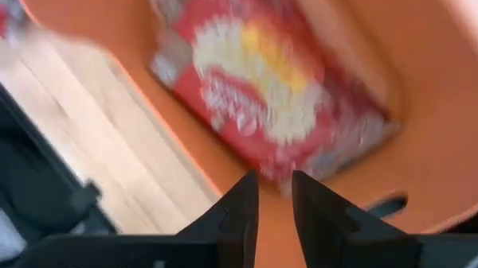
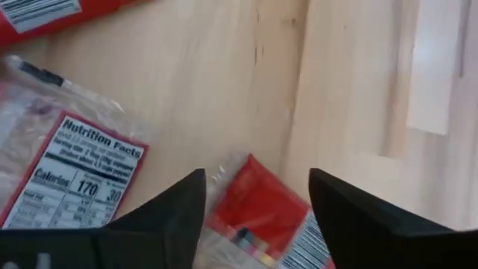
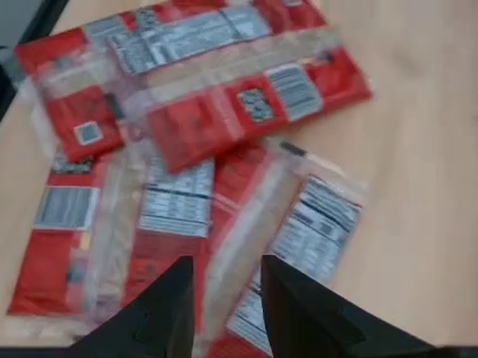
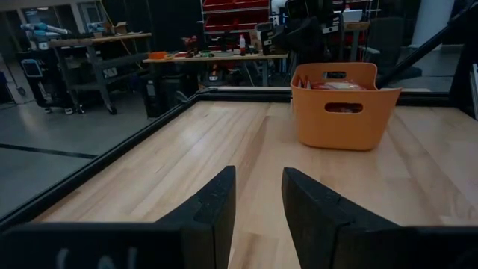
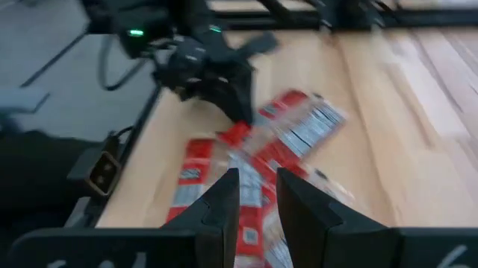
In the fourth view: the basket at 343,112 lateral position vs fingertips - right by 16.8 cm
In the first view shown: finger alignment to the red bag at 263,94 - left by 0.3 cm, up by 1.1 cm
